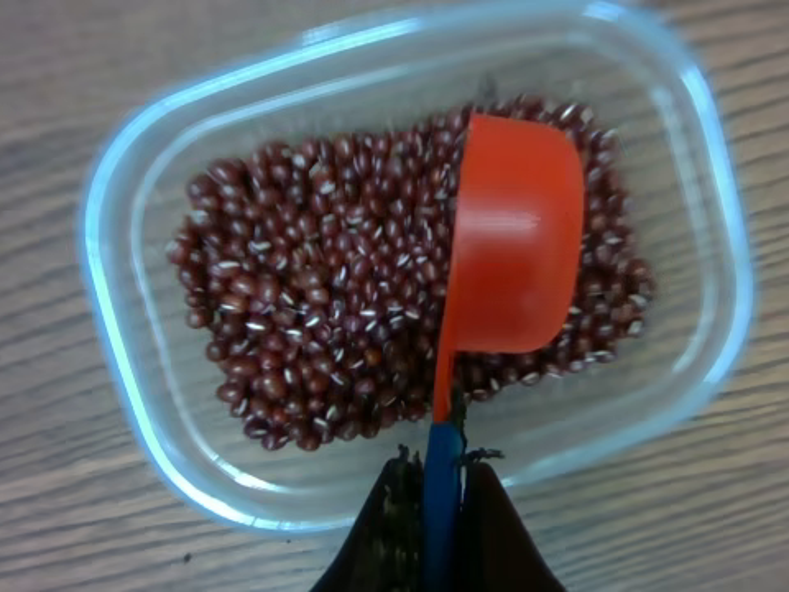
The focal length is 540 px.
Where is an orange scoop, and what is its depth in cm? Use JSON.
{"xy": [520, 196], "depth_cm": 11.4}
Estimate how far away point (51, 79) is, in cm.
18.9
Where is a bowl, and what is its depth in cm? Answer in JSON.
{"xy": [373, 71], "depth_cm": 19.7}
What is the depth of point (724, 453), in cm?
21.3
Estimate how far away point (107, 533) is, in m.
0.198
